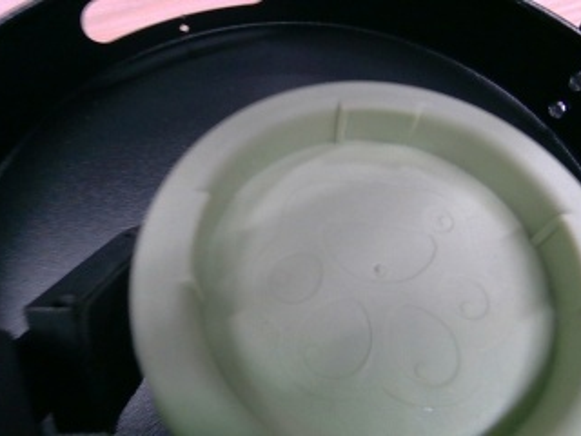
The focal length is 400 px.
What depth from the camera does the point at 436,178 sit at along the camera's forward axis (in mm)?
84

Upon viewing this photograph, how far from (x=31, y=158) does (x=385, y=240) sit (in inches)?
6.14

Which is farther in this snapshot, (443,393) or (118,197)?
(118,197)

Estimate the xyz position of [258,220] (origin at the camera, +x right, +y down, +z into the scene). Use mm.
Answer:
(-6, 1, 80)

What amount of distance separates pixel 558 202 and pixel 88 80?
7.69 inches

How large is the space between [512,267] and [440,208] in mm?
18

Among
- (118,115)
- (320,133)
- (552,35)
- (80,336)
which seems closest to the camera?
(80,336)

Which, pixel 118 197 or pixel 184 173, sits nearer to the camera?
pixel 184 173

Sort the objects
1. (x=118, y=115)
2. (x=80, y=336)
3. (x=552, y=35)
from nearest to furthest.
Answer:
(x=80, y=336) → (x=552, y=35) → (x=118, y=115)

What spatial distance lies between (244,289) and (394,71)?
160 millimetres

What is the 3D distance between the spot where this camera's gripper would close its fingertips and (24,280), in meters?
0.112

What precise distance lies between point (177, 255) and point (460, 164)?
6.2cm

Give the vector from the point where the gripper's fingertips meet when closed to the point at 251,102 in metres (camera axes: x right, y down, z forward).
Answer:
(-0.035, -0.061, 0.072)

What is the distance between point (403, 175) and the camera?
8.5 cm

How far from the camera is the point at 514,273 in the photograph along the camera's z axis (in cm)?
7.3

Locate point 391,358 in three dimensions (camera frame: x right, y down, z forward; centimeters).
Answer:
(1.7, 2.4, 6.7)

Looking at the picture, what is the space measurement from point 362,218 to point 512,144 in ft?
0.116

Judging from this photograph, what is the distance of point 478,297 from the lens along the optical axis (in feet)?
0.233

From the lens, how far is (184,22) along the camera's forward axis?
20.5 centimetres

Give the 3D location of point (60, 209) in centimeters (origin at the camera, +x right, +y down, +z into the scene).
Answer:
(-8.7, -0.3, 15.5)

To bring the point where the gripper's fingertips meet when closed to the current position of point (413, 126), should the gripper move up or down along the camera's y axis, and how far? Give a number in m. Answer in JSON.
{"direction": "up", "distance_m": 0.028}

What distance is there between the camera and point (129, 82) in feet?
0.628

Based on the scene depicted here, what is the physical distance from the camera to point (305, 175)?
0.086 metres

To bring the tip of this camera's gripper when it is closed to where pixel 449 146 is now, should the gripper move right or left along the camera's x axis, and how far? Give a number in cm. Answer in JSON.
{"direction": "right", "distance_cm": 1.8}

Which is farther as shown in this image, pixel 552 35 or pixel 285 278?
pixel 552 35

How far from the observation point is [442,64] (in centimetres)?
19.6

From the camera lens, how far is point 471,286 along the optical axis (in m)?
0.072
